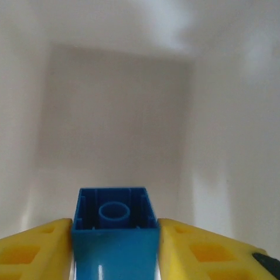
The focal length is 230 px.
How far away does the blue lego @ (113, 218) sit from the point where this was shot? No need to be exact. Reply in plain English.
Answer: 10 centimetres or so.
